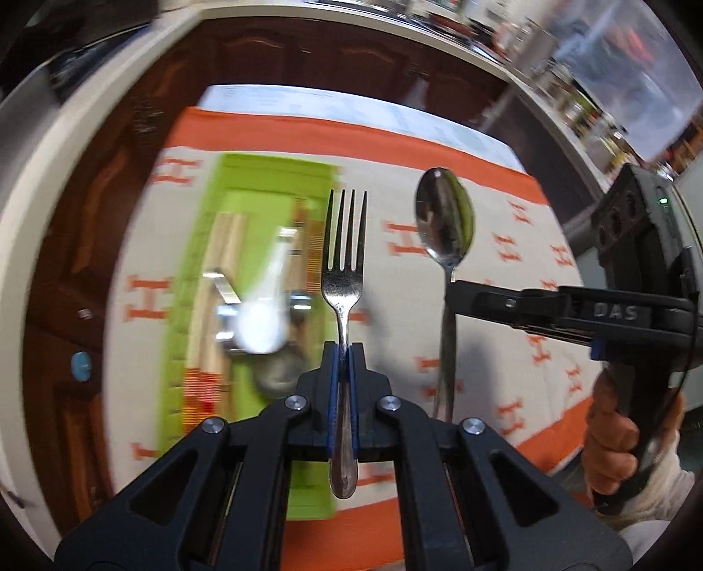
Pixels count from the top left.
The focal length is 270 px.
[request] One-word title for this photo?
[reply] Cutlery
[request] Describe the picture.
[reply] Black grippers hold a fork and a spoon above a table with an orange and white cloth and a green tray of utensils, in a kitchen.
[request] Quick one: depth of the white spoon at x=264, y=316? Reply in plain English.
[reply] Approximately 20.1 centimetres.
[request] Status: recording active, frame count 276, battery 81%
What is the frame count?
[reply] The frame count is 276.
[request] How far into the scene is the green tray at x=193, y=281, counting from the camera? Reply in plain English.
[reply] I'd say 19.3 centimetres.
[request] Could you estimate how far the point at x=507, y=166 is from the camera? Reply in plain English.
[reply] The point at x=507, y=166 sits about 46.6 centimetres away.
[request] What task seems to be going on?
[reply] Someone seems to be sorting cutlery using hand-held grippers.
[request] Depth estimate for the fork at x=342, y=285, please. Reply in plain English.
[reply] About 14.0 centimetres from the camera.
